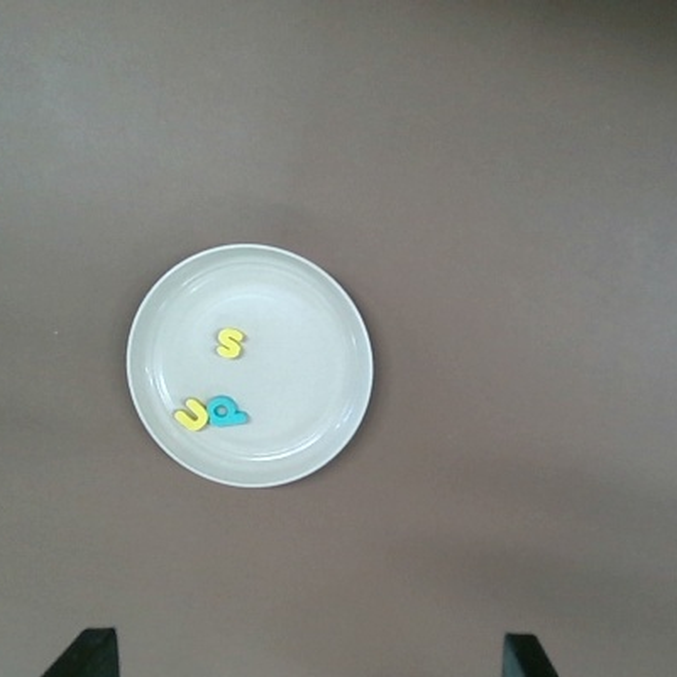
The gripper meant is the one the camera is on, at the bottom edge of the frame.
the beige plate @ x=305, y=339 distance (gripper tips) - 0.400 metres
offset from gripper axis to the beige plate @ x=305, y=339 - 0.031 metres left, 0.073 metres up
